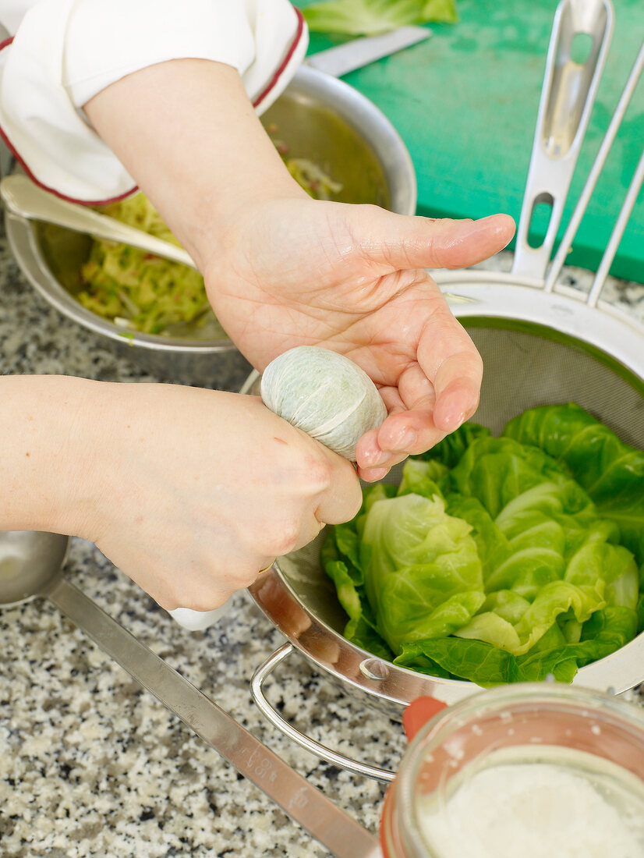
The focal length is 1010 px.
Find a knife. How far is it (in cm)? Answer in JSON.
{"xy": [366, 51], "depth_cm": 67.2}
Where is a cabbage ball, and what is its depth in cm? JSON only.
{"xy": [323, 396], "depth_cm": 36.6}
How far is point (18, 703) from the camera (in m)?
0.422
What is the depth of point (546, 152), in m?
0.450
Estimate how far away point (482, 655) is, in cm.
38.1
